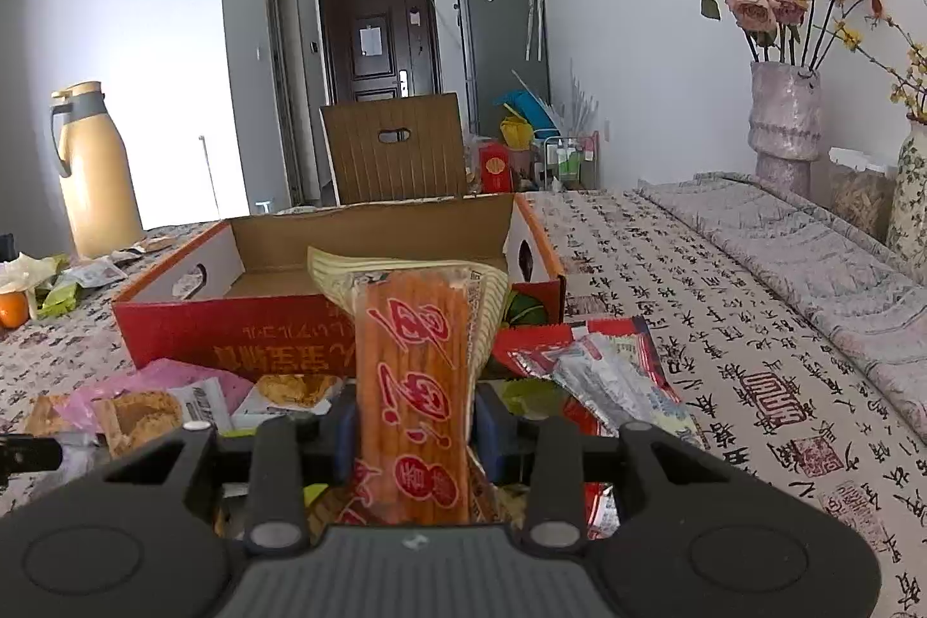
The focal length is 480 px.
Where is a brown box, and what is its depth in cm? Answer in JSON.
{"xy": [394, 149], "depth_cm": 129.2}
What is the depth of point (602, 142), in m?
1.932
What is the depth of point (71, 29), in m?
2.359
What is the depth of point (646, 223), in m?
0.579
